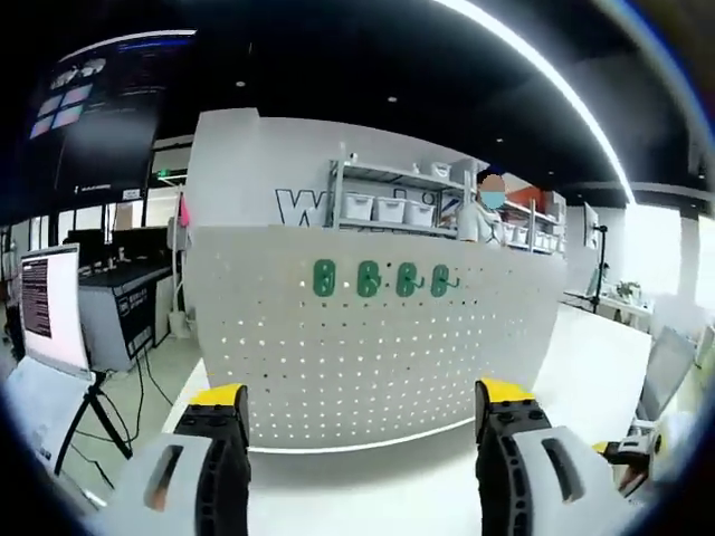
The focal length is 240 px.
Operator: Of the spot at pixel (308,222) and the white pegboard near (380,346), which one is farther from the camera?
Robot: The spot at pixel (308,222)
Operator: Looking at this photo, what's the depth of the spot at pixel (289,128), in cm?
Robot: Around 235.8 cm
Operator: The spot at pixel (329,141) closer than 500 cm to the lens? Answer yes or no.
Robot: Yes
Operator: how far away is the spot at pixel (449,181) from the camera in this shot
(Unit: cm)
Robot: Around 249.4 cm
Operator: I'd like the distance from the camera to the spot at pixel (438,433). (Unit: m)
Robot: Around 0.381 m
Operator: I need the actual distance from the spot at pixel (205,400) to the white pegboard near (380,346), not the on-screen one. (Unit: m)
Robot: Around 0.254 m
